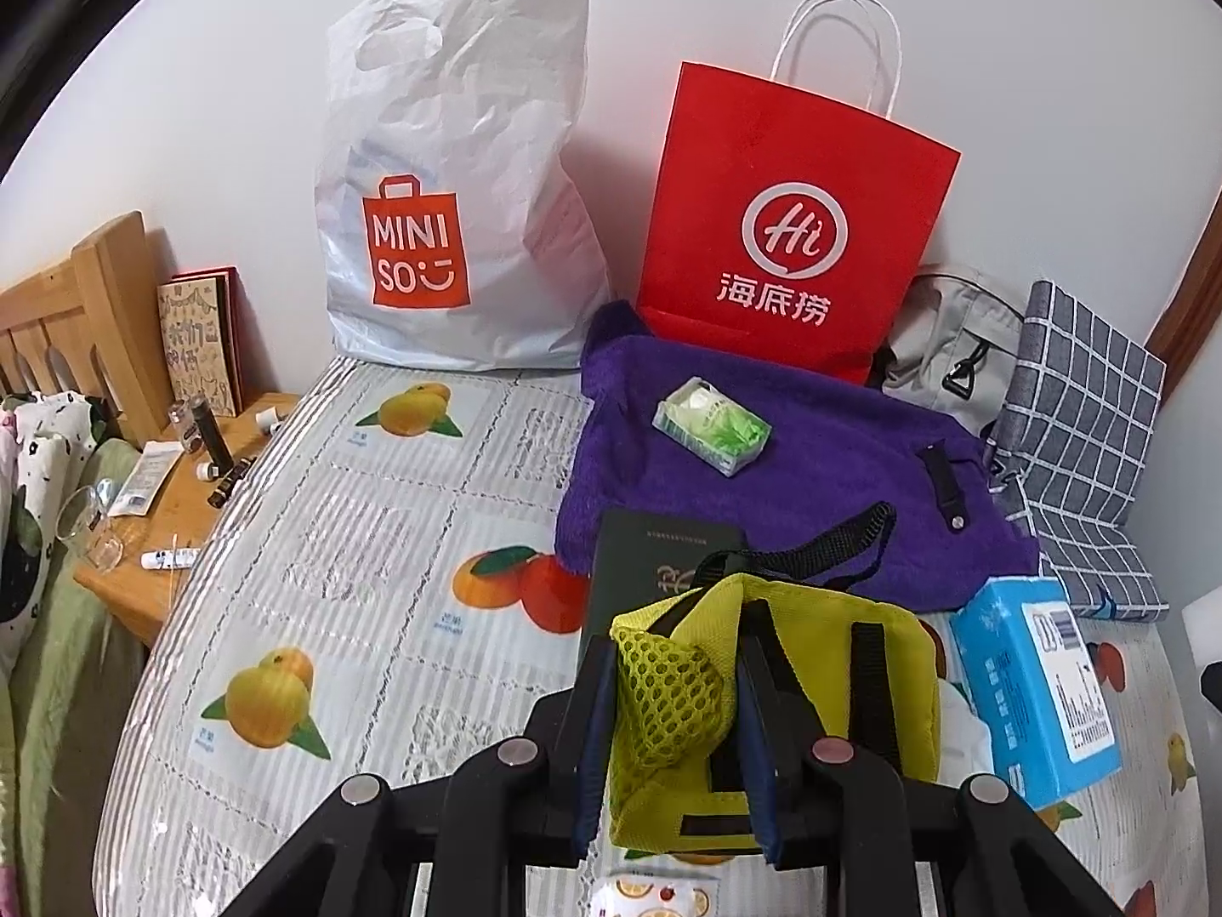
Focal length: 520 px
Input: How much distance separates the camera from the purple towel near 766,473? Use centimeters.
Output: 39.6 cm.
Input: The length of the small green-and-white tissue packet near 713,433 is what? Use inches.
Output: 3.2 in.
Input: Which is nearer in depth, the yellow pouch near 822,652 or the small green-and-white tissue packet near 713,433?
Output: The yellow pouch.
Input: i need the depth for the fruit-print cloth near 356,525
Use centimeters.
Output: 29.8 cm.
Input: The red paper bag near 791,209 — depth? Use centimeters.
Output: 34.9 cm.
